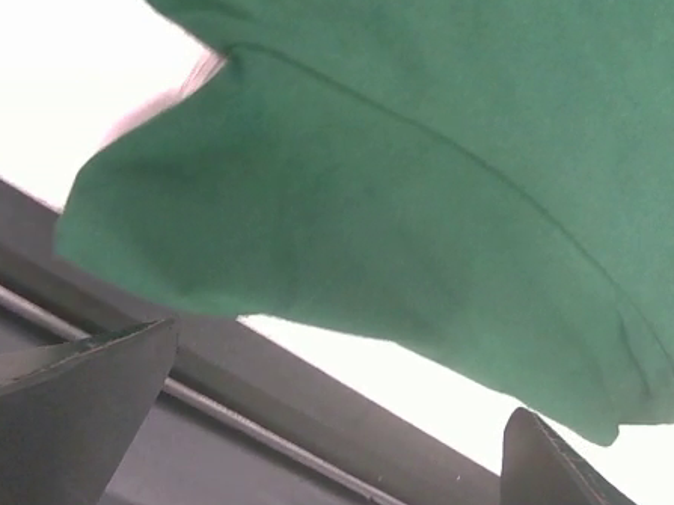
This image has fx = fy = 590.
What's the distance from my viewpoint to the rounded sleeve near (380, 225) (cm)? ~18.9 centimeters.
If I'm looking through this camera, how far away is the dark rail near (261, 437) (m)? ~0.215 meters.
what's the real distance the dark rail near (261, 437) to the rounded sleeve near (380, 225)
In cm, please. ~9.2 centimeters.
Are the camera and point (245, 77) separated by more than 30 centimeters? No.
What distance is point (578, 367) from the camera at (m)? ~0.220 meters.
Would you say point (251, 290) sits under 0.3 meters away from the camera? Yes.
